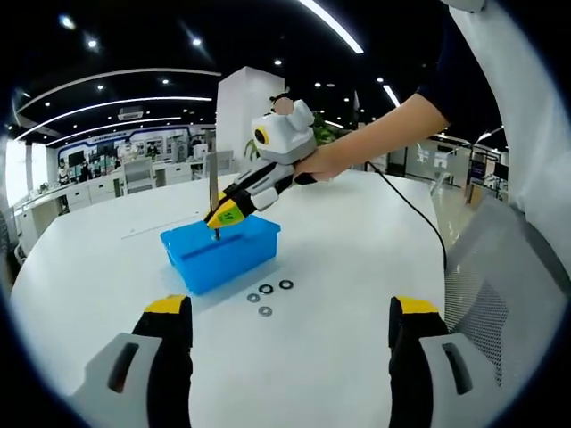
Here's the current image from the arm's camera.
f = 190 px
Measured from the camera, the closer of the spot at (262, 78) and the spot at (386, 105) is the spot at (262, 78).
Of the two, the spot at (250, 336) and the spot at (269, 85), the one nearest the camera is the spot at (250, 336).
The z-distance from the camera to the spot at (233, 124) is 3.07 metres.
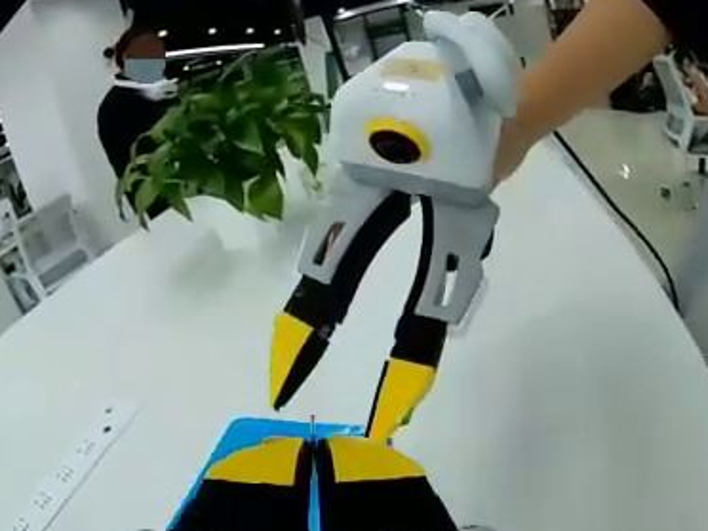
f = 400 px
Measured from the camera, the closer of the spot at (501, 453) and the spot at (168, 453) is the spot at (501, 453).
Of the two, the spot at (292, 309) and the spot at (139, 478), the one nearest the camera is the spot at (292, 309).
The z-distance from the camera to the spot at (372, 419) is 0.17 metres.
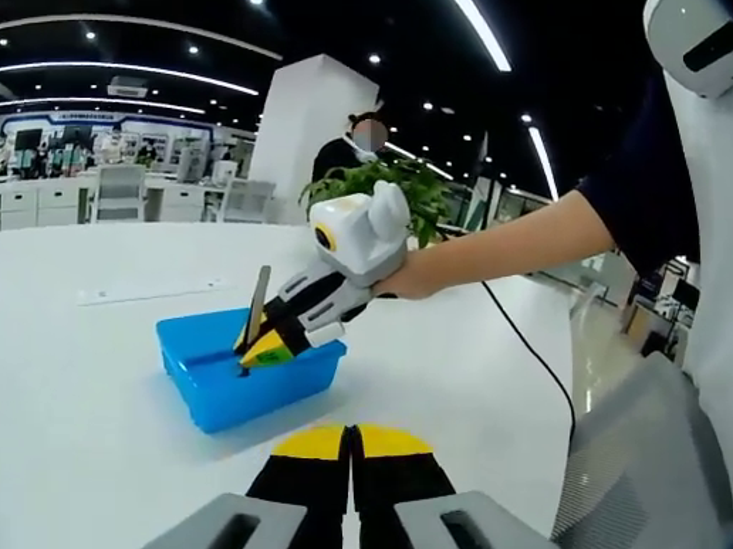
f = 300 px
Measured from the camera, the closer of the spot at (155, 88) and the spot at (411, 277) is the spot at (411, 277).
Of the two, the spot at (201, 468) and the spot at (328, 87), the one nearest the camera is the spot at (201, 468).
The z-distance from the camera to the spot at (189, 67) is 3.29 metres.
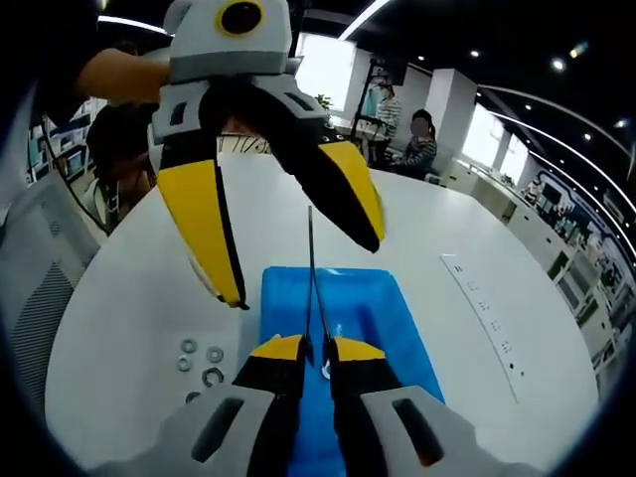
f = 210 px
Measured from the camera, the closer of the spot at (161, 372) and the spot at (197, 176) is the spot at (197, 176).
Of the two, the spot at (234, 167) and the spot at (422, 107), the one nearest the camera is the spot at (234, 167).
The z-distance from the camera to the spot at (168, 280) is 0.19 metres.
